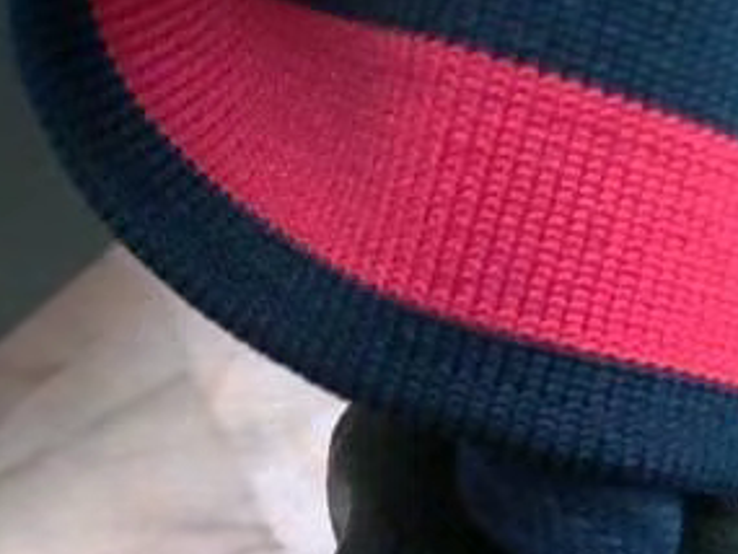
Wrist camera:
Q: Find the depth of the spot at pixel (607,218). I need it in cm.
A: Estimated at 6.0 cm.
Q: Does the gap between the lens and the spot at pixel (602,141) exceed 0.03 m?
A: Yes
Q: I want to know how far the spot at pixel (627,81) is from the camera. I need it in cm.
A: The depth is 6.2 cm.
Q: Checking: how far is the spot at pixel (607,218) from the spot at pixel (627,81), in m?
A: Straight line: 0.008 m.
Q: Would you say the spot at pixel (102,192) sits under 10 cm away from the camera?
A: Yes
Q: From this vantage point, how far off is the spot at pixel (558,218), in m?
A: Roughly 0.060 m.
